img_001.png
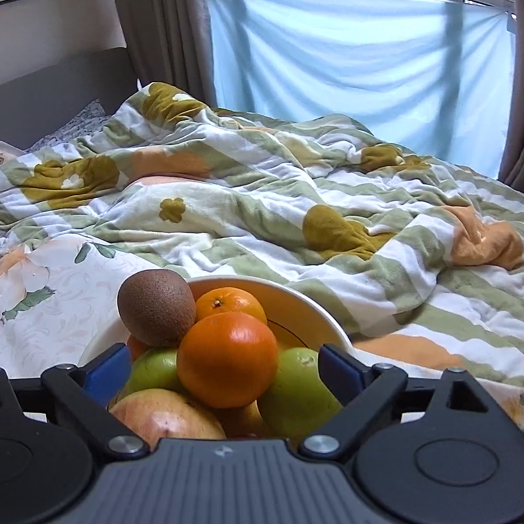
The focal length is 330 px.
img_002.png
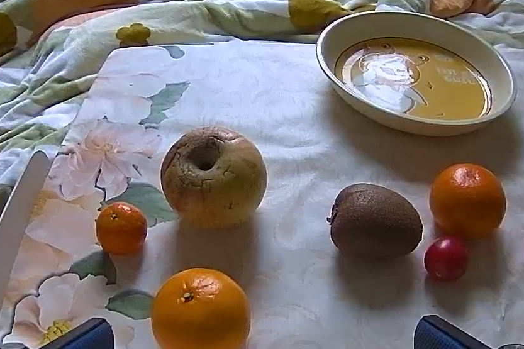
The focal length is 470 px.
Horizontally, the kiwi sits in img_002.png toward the right.
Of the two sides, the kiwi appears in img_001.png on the left.
